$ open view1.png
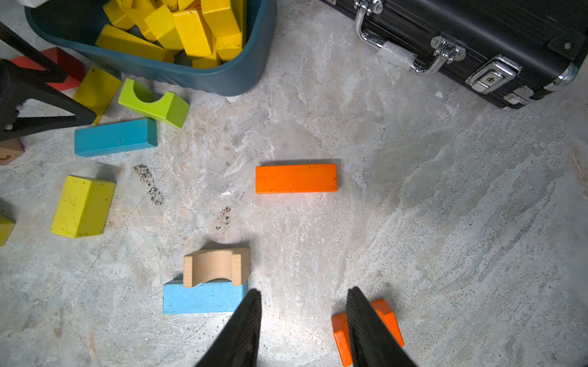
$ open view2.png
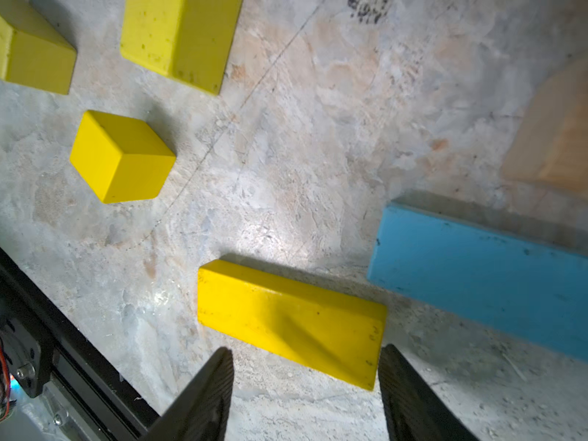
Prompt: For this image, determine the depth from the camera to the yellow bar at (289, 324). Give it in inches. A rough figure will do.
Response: 4 inches

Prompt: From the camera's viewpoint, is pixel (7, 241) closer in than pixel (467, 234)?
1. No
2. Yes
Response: 1

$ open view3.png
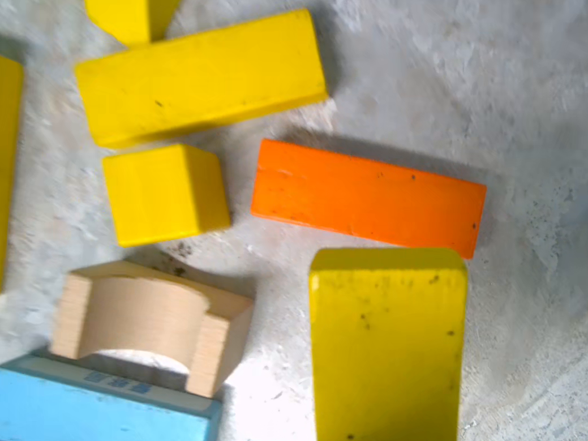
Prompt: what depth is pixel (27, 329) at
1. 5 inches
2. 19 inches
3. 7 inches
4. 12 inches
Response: 3

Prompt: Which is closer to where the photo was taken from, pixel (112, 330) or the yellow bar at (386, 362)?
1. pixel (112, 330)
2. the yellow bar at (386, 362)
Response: 2

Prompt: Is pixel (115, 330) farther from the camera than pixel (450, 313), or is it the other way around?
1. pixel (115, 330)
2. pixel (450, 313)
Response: 1

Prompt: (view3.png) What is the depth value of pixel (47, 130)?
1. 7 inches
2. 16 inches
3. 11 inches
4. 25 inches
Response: 1

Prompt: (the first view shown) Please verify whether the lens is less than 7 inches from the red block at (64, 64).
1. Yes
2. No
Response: 2

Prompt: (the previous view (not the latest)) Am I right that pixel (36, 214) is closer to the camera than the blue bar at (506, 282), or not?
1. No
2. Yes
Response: 1

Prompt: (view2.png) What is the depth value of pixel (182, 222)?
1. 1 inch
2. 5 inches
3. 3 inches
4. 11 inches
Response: 2

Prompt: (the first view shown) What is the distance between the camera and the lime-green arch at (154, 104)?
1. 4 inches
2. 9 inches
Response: 2

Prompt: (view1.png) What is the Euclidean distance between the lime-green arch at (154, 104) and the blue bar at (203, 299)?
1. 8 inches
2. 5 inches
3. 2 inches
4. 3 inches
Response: 1

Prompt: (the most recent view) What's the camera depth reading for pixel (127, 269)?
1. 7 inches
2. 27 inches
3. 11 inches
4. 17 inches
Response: 1

